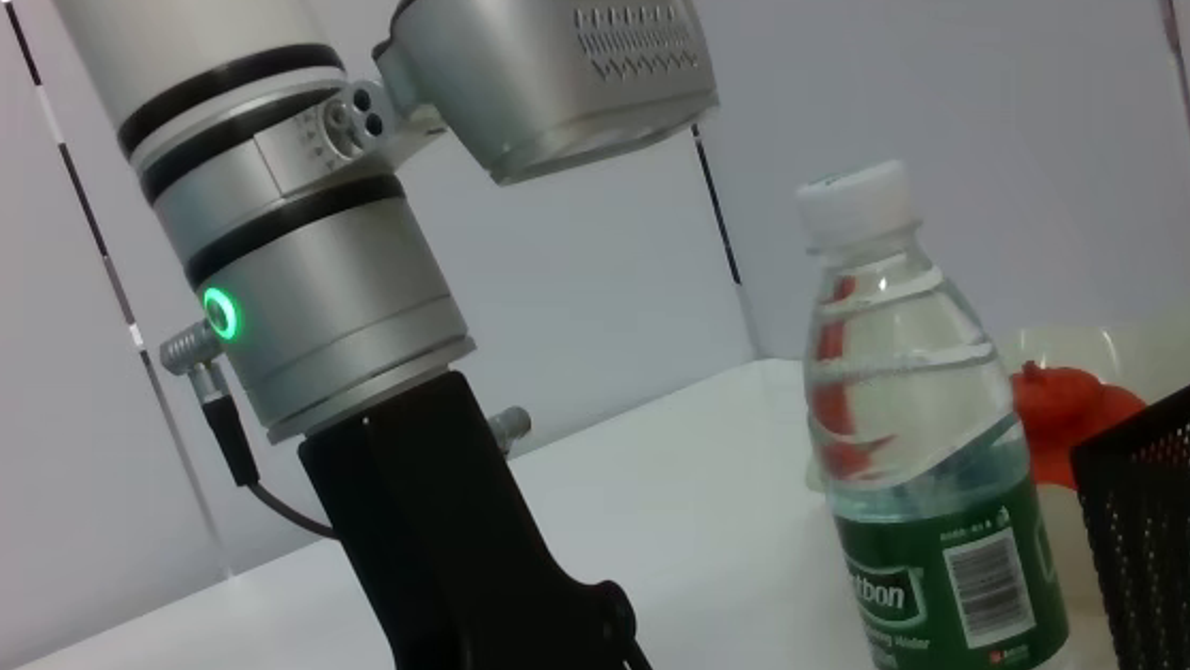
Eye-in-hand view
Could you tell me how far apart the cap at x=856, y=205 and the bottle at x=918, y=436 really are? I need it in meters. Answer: approximately 0.067 meters
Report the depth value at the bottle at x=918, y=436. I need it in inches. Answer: approximately 14.3 inches
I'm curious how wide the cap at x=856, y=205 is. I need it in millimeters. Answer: approximately 18 millimeters
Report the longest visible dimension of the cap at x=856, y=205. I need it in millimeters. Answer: approximately 29 millimeters
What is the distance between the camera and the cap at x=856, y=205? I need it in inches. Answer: approximately 14.1 inches
